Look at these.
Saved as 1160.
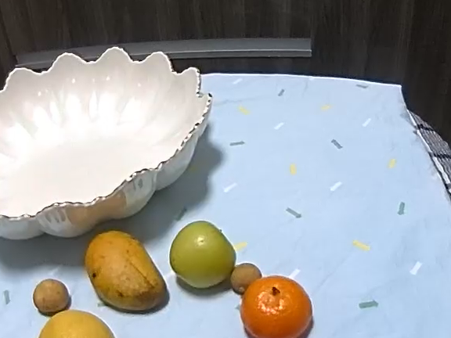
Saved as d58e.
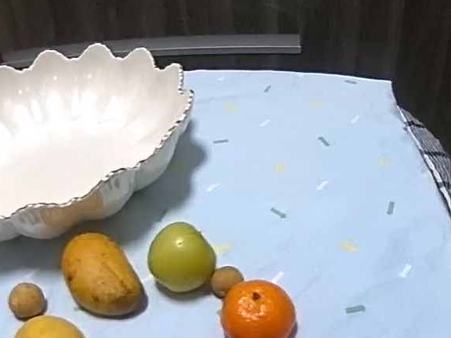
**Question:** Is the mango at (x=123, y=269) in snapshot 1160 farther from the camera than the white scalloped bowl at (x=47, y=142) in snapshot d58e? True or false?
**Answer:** False.

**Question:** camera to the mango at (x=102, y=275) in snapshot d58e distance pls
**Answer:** Approximately 12.6 in.

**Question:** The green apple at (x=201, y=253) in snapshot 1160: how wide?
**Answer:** Approximately 1.9 in.

